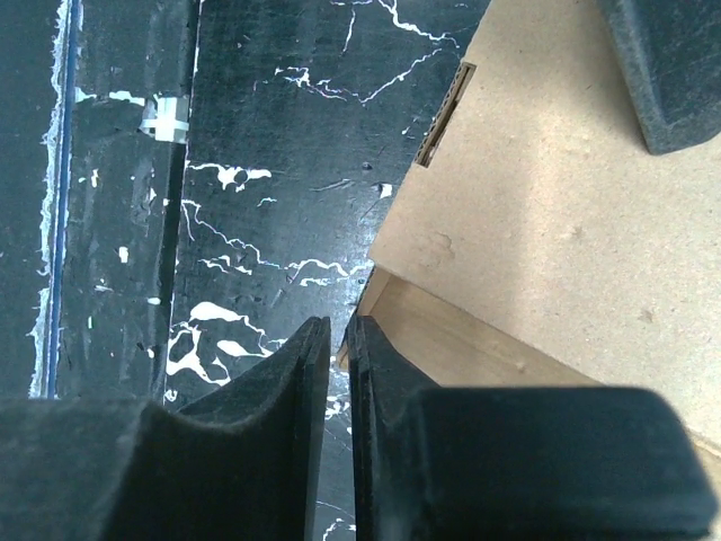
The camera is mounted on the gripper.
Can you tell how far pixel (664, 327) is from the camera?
0.111 m
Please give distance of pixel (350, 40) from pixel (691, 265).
0.146 m
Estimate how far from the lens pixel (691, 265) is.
0.108 m
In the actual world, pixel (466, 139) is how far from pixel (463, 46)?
0.072 m
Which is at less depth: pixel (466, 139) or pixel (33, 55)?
pixel (466, 139)
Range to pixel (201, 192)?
0.204 m
